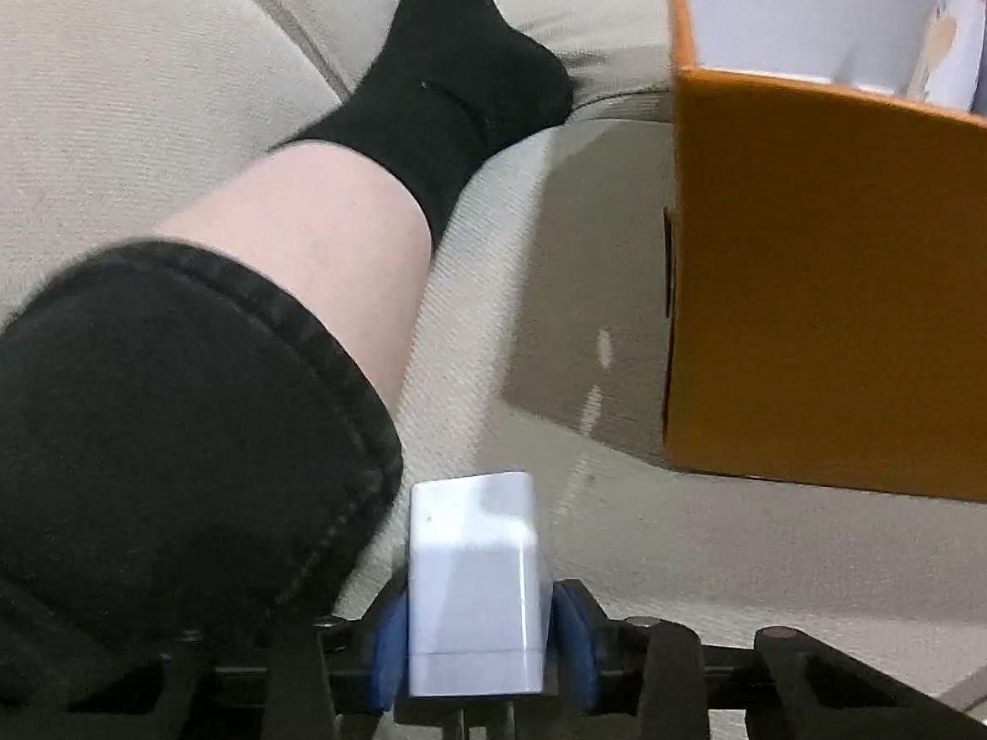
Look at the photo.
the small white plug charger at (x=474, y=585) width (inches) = 1.2
